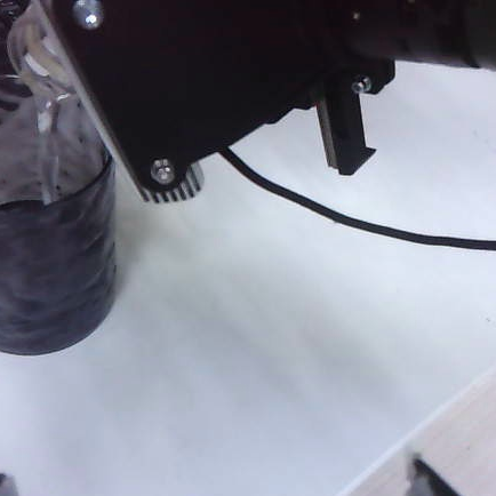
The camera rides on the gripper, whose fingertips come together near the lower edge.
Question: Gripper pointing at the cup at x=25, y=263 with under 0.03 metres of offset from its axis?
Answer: no

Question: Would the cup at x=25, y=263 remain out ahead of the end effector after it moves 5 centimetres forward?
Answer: yes

